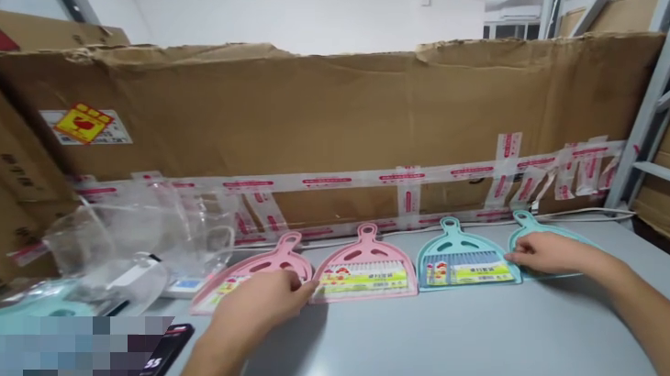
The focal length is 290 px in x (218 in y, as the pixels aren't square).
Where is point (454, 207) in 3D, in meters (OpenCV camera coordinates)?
(0.256, 0.058, 0.600)

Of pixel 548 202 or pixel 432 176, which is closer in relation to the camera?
pixel 432 176

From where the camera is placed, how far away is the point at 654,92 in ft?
1.216

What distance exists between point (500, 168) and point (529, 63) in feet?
0.798

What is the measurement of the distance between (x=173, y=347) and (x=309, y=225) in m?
0.282

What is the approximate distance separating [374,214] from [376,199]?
0.047 metres

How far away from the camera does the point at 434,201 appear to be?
567mm

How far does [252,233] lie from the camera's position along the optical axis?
2.192 feet

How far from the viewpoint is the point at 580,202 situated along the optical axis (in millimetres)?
566

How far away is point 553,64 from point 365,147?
0.357m

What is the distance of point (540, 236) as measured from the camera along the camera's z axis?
40.1cm

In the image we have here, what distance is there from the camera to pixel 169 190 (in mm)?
567

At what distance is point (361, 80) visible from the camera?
0.420m

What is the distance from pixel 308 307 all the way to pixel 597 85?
68.9 cm

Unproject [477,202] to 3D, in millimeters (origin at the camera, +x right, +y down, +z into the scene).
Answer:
(303, 45, 581)

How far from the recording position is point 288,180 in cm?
55.4

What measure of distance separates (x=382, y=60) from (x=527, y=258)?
452 mm

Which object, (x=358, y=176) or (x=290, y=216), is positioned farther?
(x=290, y=216)

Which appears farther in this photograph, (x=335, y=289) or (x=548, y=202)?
(x=548, y=202)

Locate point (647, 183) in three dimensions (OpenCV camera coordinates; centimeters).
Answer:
(65.4, -0.5, 47.5)

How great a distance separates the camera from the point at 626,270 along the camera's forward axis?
0.302 meters
